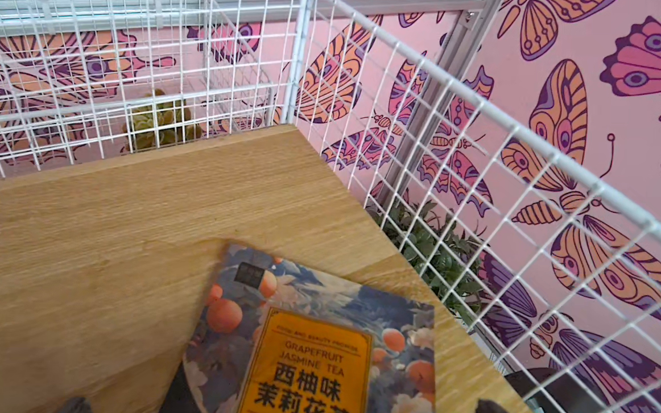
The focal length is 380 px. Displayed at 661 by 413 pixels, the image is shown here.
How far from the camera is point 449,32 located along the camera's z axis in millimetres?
586

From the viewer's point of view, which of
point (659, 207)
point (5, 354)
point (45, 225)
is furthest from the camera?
point (659, 207)

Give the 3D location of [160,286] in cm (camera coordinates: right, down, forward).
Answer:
(-6.0, 2.6, 12.9)

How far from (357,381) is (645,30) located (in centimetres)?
50.8

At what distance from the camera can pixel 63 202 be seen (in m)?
0.141

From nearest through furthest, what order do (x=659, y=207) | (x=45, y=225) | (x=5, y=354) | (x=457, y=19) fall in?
1. (x=5, y=354)
2. (x=45, y=225)
3. (x=659, y=207)
4. (x=457, y=19)

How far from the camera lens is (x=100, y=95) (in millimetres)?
368

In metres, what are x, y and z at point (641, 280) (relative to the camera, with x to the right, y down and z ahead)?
(0.364, 0.082, 0.504)

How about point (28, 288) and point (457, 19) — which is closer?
point (28, 288)

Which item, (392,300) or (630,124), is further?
(630,124)

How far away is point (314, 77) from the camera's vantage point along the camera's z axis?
508 millimetres

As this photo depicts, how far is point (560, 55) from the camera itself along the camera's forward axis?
51.4 cm

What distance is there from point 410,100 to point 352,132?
112mm

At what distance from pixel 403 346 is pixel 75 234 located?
12.4cm

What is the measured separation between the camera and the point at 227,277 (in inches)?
5.39

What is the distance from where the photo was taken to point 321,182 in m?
0.188

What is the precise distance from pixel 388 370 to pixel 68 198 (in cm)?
13.6

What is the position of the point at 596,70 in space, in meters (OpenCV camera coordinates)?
(0.307, -0.150, 0.489)

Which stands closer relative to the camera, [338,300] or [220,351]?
[220,351]

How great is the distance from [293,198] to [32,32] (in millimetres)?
266

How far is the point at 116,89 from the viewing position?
14.80 inches

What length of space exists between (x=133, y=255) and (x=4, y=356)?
46 millimetres

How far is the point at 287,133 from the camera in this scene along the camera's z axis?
20.9 centimetres
